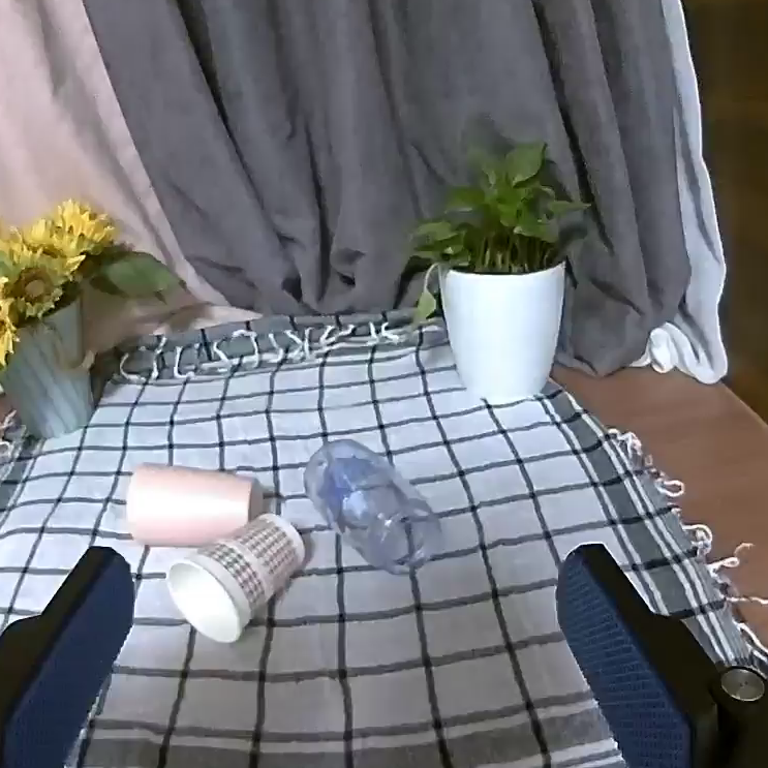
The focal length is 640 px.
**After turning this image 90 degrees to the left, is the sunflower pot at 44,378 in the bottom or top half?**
bottom

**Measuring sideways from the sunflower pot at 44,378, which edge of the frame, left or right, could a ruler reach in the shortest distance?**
left

